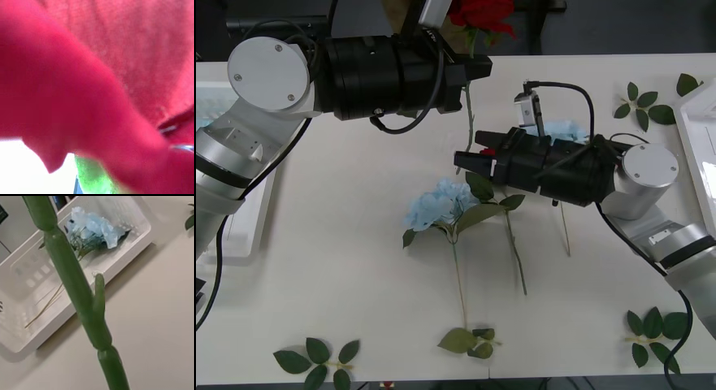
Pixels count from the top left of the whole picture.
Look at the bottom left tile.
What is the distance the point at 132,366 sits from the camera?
402 millimetres

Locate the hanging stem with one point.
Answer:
(60, 252)

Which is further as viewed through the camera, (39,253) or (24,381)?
(39,253)

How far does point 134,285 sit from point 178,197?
0.253 m

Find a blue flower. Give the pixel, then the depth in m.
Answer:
[95, 233], 0.628 m

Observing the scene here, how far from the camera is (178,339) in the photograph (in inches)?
14.90

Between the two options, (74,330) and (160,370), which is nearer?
(160,370)

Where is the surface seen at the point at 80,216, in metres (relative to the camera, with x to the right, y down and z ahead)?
(-0.034, -0.160, 0.634)

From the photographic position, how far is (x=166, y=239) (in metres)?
0.554

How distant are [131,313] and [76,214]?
0.272 metres

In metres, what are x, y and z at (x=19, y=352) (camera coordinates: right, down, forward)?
(-0.129, 0.100, 0.544)

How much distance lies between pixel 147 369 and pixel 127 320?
106 mm

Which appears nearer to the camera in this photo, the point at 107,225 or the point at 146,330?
the point at 146,330

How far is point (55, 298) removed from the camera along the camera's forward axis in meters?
0.669

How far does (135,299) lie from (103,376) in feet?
0.432

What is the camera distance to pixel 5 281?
75.8 cm

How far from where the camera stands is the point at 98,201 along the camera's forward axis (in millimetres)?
732

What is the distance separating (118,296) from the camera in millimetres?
534

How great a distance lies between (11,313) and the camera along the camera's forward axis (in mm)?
699
